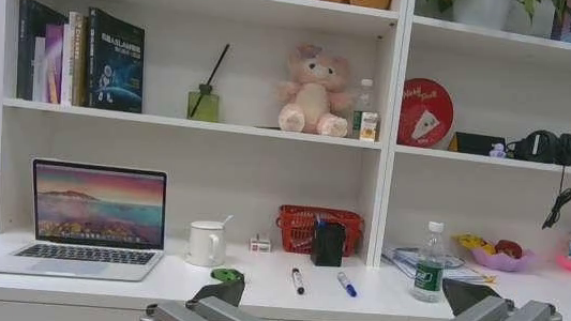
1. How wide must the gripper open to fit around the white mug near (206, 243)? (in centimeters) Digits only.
8.2
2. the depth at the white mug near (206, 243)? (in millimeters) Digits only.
983
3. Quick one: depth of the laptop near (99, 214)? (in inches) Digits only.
39.1
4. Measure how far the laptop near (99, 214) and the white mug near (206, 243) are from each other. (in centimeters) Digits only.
26.9
